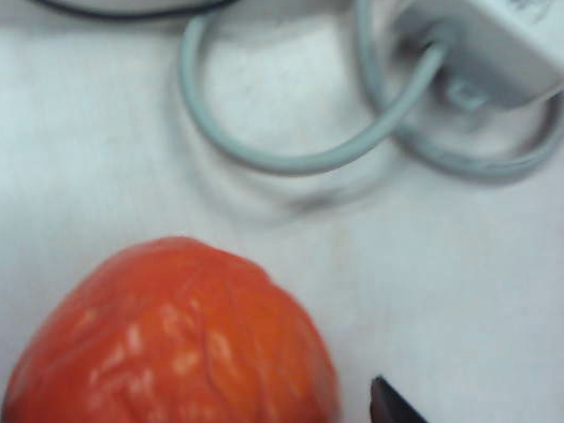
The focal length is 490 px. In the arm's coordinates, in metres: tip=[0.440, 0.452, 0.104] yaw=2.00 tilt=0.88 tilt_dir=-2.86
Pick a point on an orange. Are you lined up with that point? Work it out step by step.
Orange: pixel (172, 350)
Going straight down, the gripper lands at: (180, 383)
Offset right in the picture ≈ -0.002 m
Offset up in the picture ≈ 0.007 m
Picture right, in the arm's axes = (cos(yaw), sin(yaw)) = (cos(2.00), sin(2.00)) = (-0.416, 0.909)
Picture up, in the arm's axes = (-sin(yaw), cos(yaw)) = (-0.909, -0.416)
Move = offset right * picture right + offset up * picture up = -0.002 * (-0.416, 0.909) + 0.007 * (-0.909, -0.416) = (-0.006, -0.005) m
Target = tip + move = (0.440, 0.452) + (-0.006, -0.005) = (0.434, 0.447) m
Length of the move = sqrt((-0.006)^2 + (-0.005)^2) = 0.008 m
Lined up (within 0.02 m)? 0.008 < 0.02, so yes
